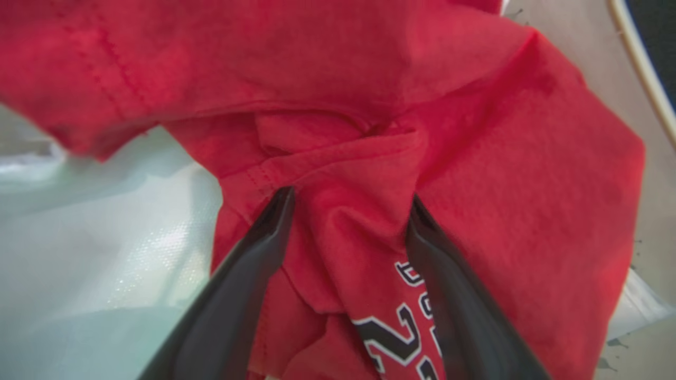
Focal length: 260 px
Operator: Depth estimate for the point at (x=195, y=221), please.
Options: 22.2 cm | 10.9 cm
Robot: 10.9 cm
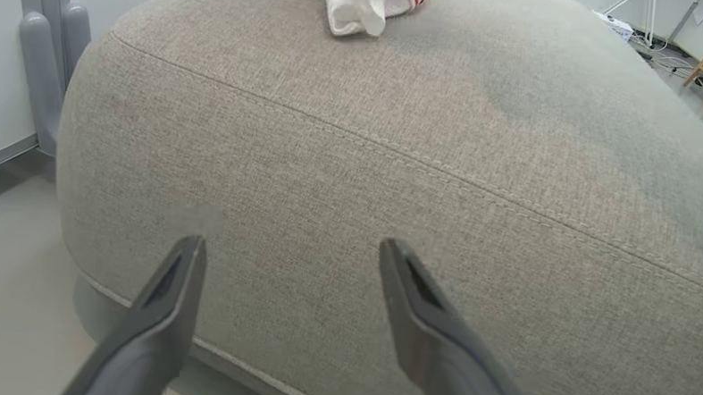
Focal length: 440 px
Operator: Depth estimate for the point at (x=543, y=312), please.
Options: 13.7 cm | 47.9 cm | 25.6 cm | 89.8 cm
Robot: 25.6 cm
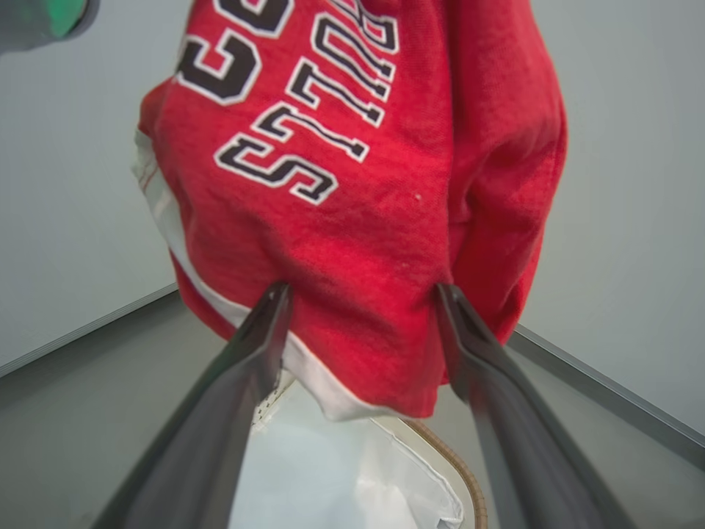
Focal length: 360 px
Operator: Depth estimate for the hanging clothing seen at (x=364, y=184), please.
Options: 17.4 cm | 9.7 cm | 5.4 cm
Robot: 9.7 cm
